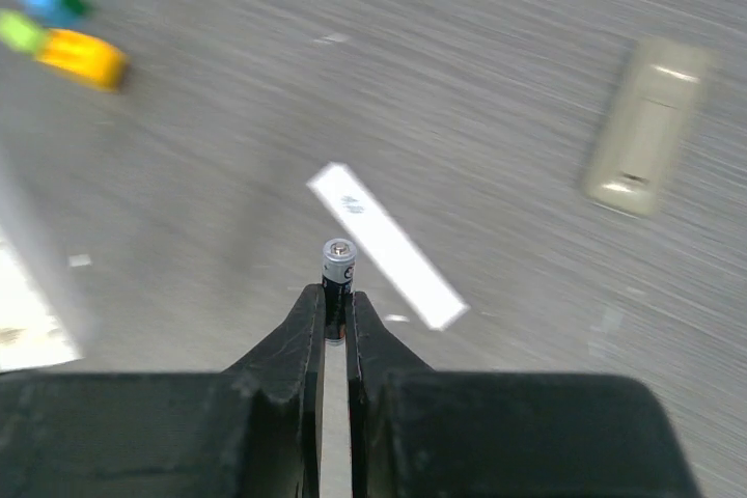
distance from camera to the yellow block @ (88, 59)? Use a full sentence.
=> The range from the camera to the yellow block @ (88, 59) is 37.6cm.
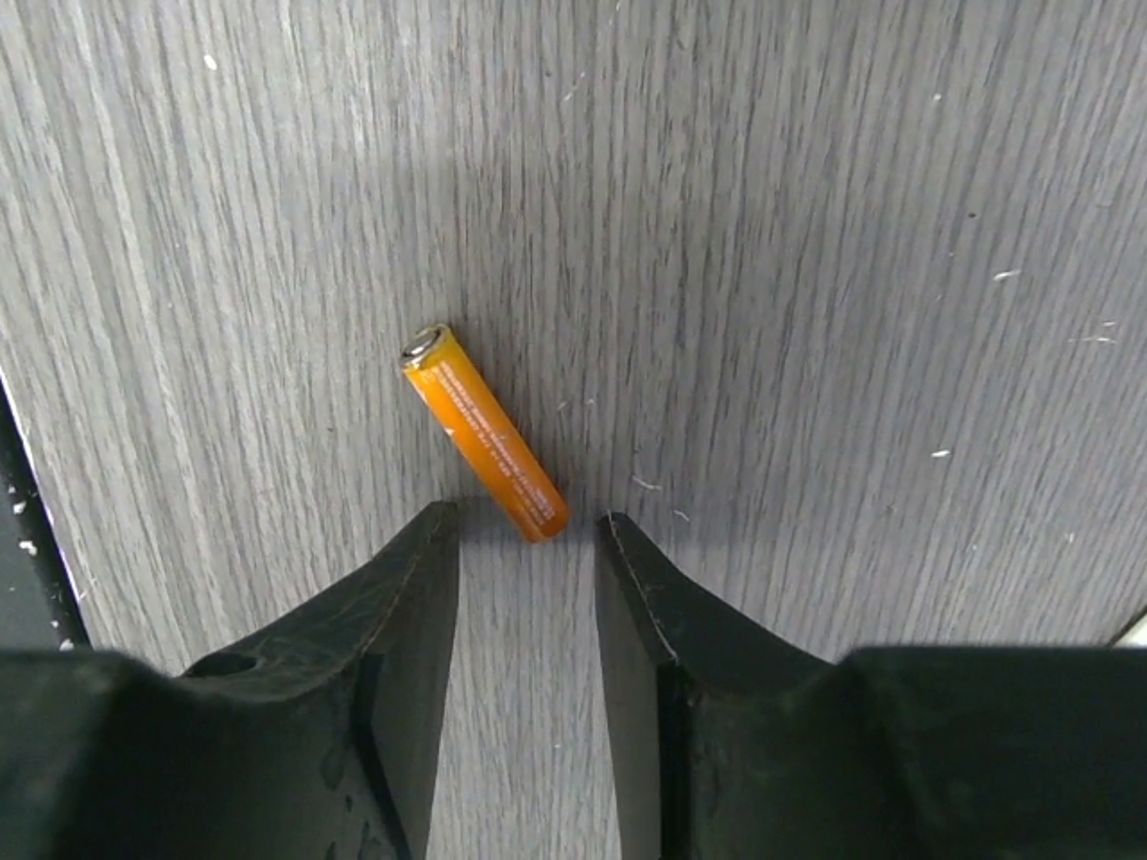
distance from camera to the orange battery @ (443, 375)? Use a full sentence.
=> The range from the camera to the orange battery @ (443, 375) is 12.9cm.
